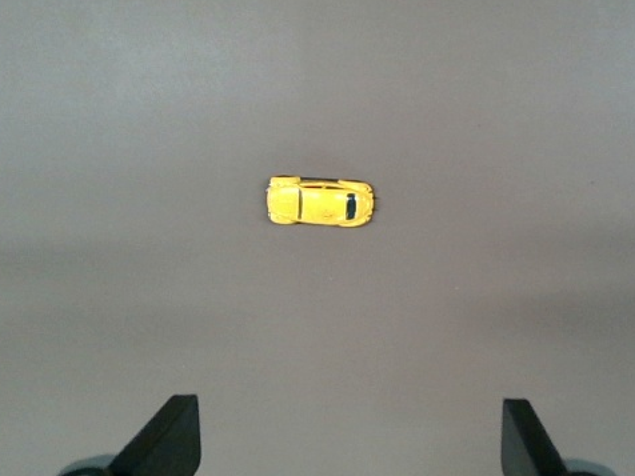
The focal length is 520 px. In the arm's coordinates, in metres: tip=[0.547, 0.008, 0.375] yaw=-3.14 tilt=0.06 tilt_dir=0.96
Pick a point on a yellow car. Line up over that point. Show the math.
Yellow car: pixel (339, 203)
Going straight down, the gripper lands at: (387, 220)
Error right in the image ~ -0.045 m
Error up in the image ~ 0.022 m
Image right, in the arm's axes = (cos(yaw), sin(yaw)) = (cos(-3.14), sin(-3.14)) = (-1.000, -0.002)
Image up, in the arm's axes = (-sin(yaw), cos(yaw)) = (0.002, -1.000)
Move = error right * image right + error up * image up = -0.045 * (-1.000, -0.002) + 0.022 * (0.002, -1.000) = (0.045, -0.022) m
Target = tip + move = (0.547, 0.008) + (0.045, -0.022) = (0.592, -0.014) m
Distance to move = sqrt(0.045**2 + (-0.022)**2) = 0.050 m
Lined up before the move (within 0.02 m)? 0.050 >= 0.02, so no
